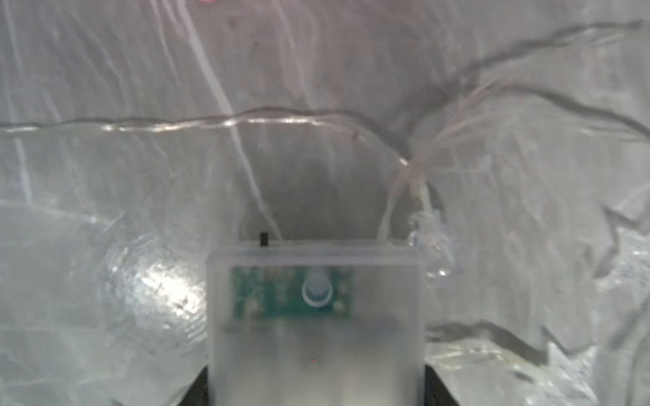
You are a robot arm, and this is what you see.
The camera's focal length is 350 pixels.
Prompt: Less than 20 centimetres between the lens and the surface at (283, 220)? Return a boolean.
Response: True

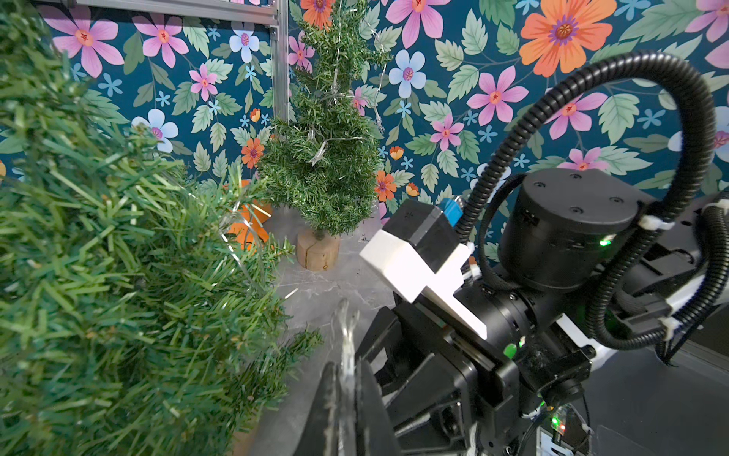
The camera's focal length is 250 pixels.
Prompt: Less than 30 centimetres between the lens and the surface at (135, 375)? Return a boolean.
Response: True

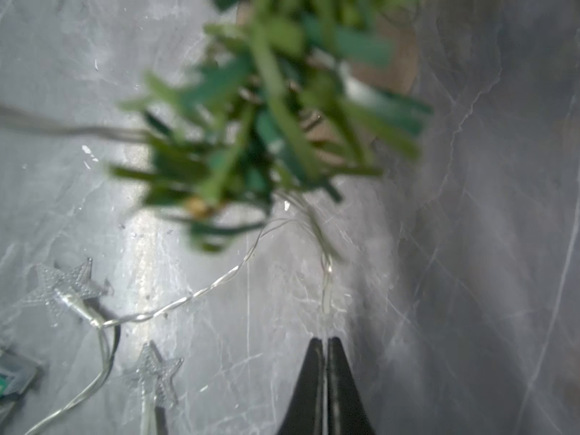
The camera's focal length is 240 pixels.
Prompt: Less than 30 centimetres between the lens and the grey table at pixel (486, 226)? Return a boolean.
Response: True

